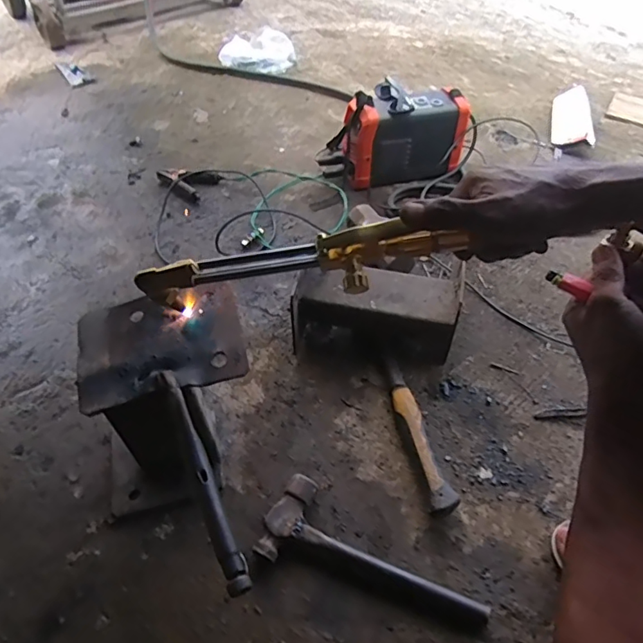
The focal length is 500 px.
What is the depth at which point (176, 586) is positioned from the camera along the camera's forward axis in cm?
57.8

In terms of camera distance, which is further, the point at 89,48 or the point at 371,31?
the point at 371,31

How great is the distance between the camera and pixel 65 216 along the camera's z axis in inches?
40.77

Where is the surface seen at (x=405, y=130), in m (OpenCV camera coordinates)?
(0.169, -0.385, 1.008)

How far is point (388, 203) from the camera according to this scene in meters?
1.018

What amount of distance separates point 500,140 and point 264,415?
939mm

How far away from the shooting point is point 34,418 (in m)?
0.727

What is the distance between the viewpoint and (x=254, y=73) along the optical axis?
1415 mm

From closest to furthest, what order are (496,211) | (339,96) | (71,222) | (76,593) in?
1. (496,211)
2. (76,593)
3. (71,222)
4. (339,96)

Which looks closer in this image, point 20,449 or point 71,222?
point 20,449

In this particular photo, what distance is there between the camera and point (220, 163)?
3.817ft

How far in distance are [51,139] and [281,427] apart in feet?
3.226

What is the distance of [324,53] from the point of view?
1.540 m

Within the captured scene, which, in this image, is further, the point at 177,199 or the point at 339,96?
the point at 339,96

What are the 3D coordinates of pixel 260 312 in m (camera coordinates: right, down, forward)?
(-0.103, -0.016, 0.852)

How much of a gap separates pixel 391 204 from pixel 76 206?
658 millimetres

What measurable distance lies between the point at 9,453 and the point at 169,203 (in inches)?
22.30

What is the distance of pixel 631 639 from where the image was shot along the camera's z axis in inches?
11.25

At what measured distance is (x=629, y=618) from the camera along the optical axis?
0.293 meters

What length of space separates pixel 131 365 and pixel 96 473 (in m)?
0.257

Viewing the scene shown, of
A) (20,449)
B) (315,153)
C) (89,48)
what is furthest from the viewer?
(89,48)

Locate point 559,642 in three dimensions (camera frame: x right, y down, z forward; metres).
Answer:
(0.144, 0.194, 0.302)

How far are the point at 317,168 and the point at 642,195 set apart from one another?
2.803ft
